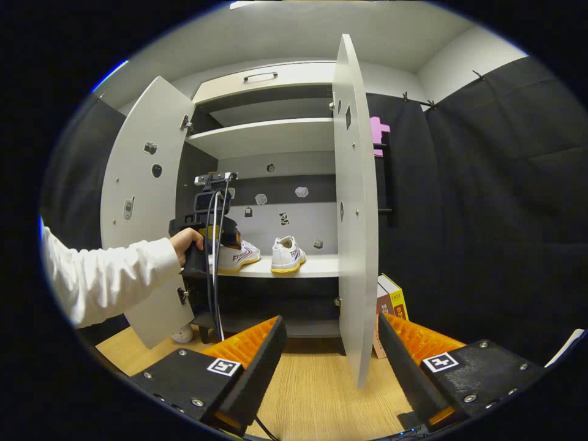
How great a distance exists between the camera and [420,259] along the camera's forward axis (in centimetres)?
79.8

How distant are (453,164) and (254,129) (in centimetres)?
94.5

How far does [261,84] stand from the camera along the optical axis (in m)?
0.476

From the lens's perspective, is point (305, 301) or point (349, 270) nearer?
point (349, 270)

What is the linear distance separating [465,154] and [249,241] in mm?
1101

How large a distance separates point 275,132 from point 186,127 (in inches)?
12.13

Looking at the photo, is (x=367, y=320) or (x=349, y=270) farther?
(x=349, y=270)

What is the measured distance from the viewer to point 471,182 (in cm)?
60.3

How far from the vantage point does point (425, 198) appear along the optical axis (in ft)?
2.670

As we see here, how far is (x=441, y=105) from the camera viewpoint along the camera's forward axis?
0.719m

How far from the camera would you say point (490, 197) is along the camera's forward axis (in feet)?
1.606

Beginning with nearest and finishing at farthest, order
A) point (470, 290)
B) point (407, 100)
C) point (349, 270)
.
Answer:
point (349, 270)
point (470, 290)
point (407, 100)

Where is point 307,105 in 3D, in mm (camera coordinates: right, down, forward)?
(30, -483, 610)

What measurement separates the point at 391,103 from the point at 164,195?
127.2 cm

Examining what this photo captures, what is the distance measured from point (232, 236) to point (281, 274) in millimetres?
151

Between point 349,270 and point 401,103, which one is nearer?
point 349,270

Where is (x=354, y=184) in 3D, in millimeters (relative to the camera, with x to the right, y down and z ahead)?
(77, -54, 237)

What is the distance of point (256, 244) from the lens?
0.760 meters

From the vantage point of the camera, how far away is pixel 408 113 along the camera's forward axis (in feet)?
2.854

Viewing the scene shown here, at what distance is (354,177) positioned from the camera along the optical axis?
0.236 m

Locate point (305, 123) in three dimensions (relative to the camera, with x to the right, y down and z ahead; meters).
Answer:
(0.021, -0.317, 0.500)

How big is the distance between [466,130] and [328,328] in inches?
44.91

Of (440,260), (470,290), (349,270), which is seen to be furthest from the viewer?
(440,260)
